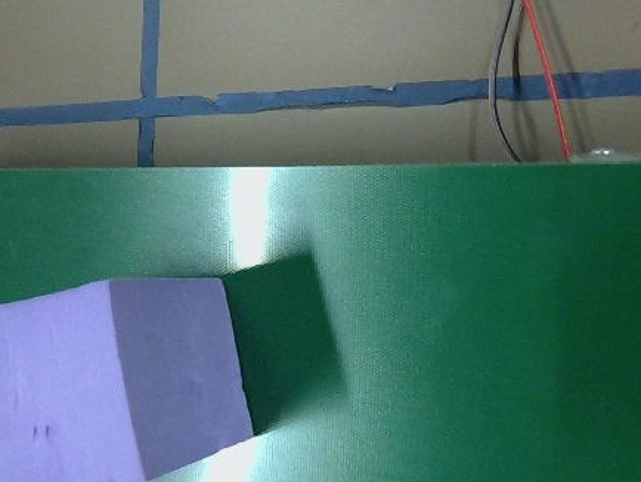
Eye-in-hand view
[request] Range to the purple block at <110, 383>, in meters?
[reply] 0.196 m
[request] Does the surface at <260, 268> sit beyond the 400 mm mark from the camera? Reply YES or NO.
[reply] NO
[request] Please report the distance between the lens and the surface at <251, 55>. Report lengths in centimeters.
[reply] 32.8 cm
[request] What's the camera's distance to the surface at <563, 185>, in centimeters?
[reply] 20.1 cm
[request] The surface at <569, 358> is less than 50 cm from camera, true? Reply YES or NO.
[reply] YES
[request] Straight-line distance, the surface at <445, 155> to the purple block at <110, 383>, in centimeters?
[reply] 16.4 cm
